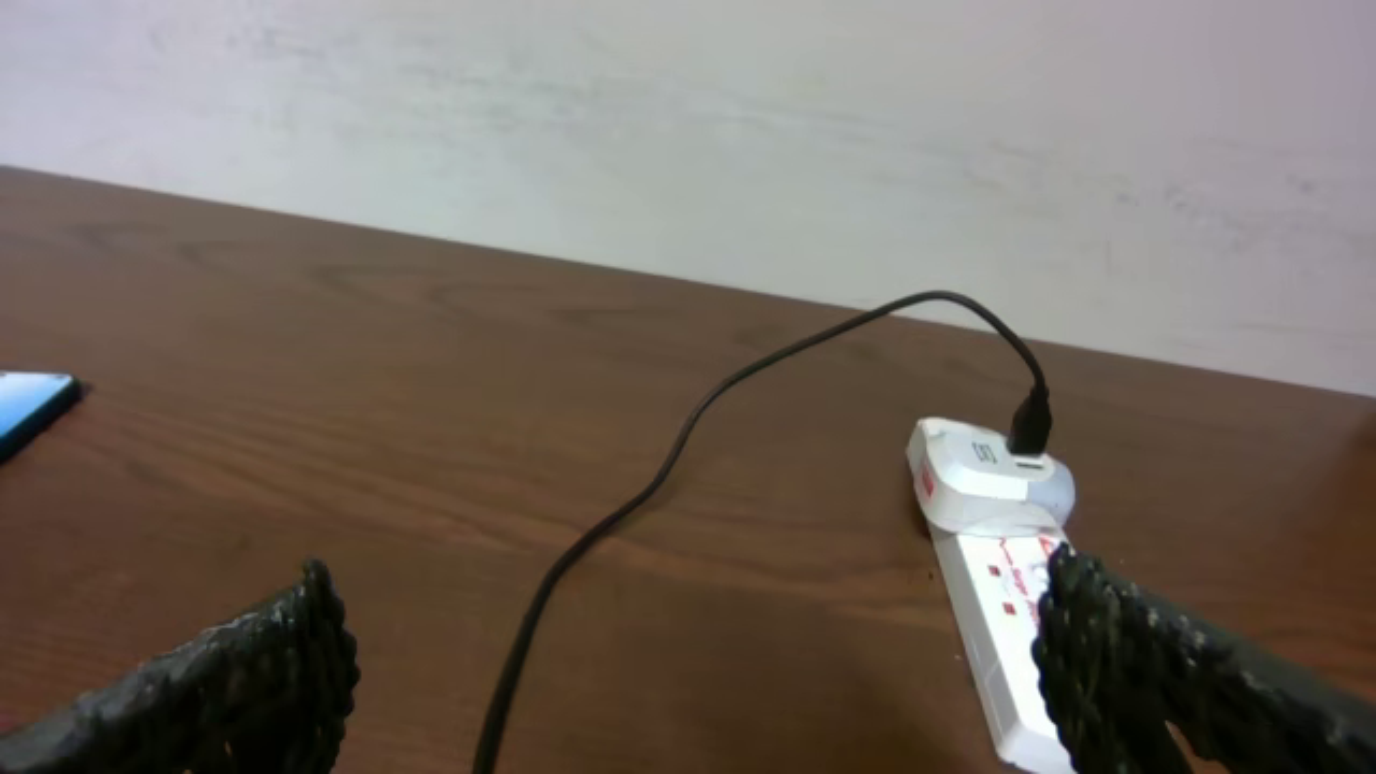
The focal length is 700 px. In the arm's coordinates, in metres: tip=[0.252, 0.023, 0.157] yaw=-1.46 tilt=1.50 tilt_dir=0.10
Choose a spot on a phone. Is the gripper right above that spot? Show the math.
Phone: pixel (39, 396)
Going straight down, the gripper lands: below the image
Gap right in the image: about -0.322 m
Gap up in the image: about 0.242 m
Image right, in the arm's axes = (cos(yaw), sin(yaw)) = (cos(-1.46), sin(-1.46)) = (0.111, -0.994)
Image up, in the arm's axes = (-sin(yaw), cos(yaw)) = (0.994, 0.111)
Move = gap right * image right + gap up * image up = -0.322 * (0.111, -0.994) + 0.242 * (0.994, 0.111) = (0.205, 0.347) m
New position = tip + move = (0.252, 0.023) + (0.205, 0.347) = (0.457, 0.370) m
Distance to move = sqrt(0.205^2 + 0.347^2) = 0.403 m
Lined up (within 0.02 m)? 0.403 >= 0.02, so no
